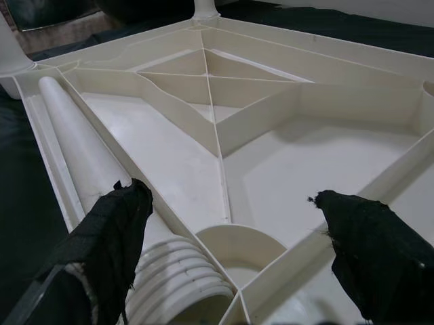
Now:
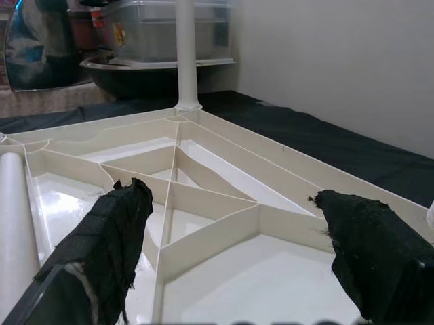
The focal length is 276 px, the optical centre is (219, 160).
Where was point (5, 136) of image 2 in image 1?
[35, 63]
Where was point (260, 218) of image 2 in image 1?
[302, 98]
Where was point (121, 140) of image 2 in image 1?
[146, 55]
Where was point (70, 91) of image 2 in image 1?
[76, 24]
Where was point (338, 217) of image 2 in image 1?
on the gripper
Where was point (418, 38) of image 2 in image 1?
out of view
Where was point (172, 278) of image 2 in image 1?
[229, 153]
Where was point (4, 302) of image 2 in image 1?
[96, 170]
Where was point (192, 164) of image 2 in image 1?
[225, 63]
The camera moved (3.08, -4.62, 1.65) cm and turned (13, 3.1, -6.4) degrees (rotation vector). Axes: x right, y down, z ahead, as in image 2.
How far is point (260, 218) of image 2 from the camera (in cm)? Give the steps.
Same point in image 1: (302, 98)
Lens distortion: small
Corrected for the turn = (302, 98) rotated by (-13, -3.1, 6.4) degrees = (287, 170)
Shift in y = 170 - 218 = -48 px
Pixels from centre = 170 - 160 = 10 px
Depth = (focal length · move down - pixels from centre · move ahead) / shift = (276 · (-4.62) - 10 · 1.65) / (-48) = (-1275.12 - 16.5) / (-48) = -1291.62 / (-48) = 26.9 cm
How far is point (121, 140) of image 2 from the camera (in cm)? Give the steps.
Same point in image 1: (146, 55)
Lens distortion: small
Corrected for the turn = (146, 55) rotated by (-13, -3.1, 6.4) degrees = (143, 113)
Shift in y = 113 - 140 = -27 px
Pixels from centre = 113 - 160 = -47 px
Depth = (focal length · move down - pixels from centre · move ahead) / shift = (276 · (-4.62) - (-47) · 1.65) / (-27) = (-1275.12 - (-77.55)) / (-27) = -1197.57 / (-27) = 44.4 cm
